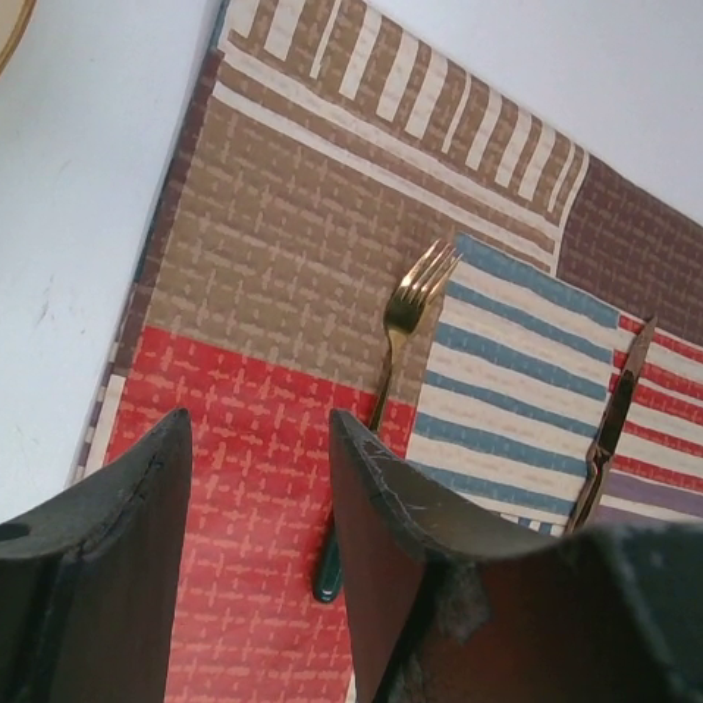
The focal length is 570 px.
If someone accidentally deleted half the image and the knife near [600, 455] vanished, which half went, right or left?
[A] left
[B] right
B
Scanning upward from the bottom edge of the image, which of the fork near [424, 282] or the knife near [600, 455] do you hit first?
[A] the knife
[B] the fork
A
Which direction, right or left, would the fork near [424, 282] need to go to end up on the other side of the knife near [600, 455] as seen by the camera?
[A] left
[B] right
B
